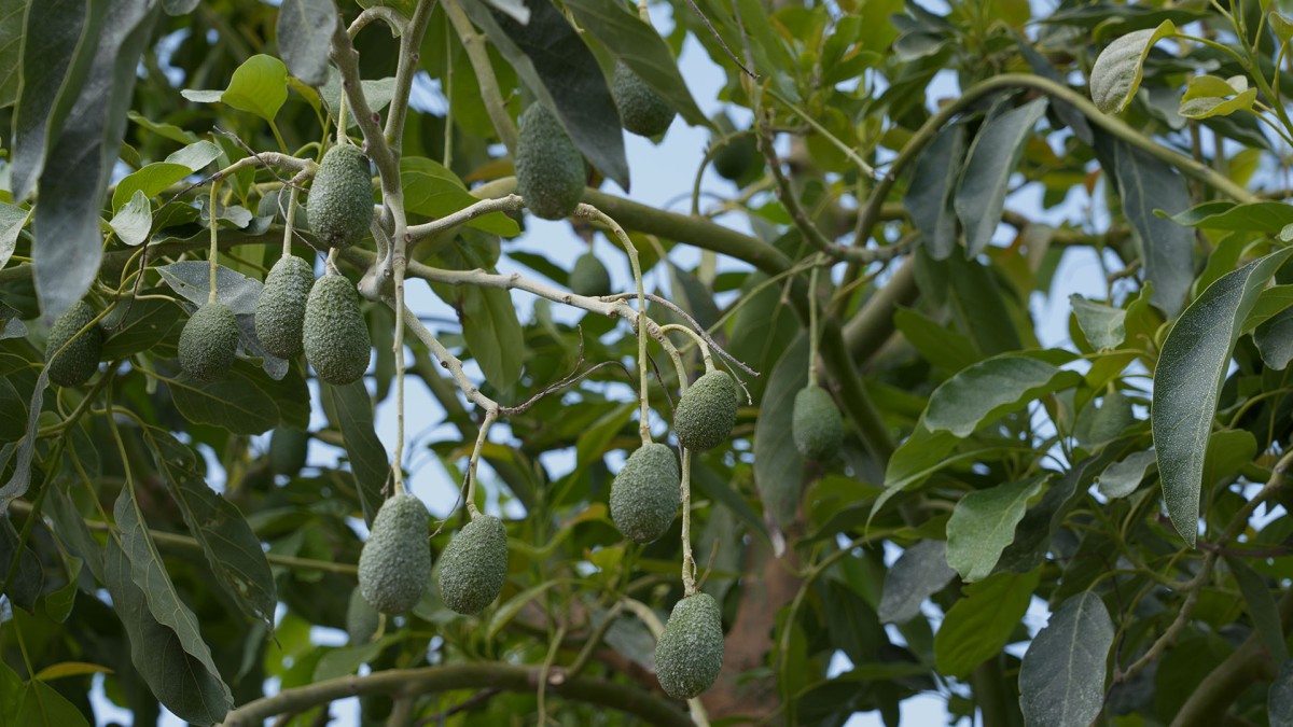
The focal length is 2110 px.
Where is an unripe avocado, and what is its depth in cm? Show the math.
Pixel: (395, 555)
Opposite edges: (387, 612), (407, 494)
Apparent span = √((407 - 387)² + (612 - 494)²) = 120 px
Physical span ≈ 7.3 cm
Depth = focal length × physical span / apparent span = 2110 × 7.3 / 120 = 128.4 cm
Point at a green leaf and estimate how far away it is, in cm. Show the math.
Pixel: (161, 623)
Opposite edges: (116, 499), (205, 723)
Apparent span = √((205 - 116)² + (723 - 499)²) = 241 px
Physical span ≈ 19.0 cm
Depth = focal length × physical span / apparent span = 2110 × 19.0 / 241 = 166.3 cm
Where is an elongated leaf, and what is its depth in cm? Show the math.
Pixel: (218, 528)
Opposite edges: (153, 430), (272, 624)
Apparent span = √((272 - 153)² + (624 - 430)²) = 228 px
Physical span ≈ 18.8 cm
Depth = focal length × physical span / apparent span = 2110 × 18.8 / 228 = 174.0 cm
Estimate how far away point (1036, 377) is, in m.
1.82
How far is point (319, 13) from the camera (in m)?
1.23
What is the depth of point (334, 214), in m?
1.33
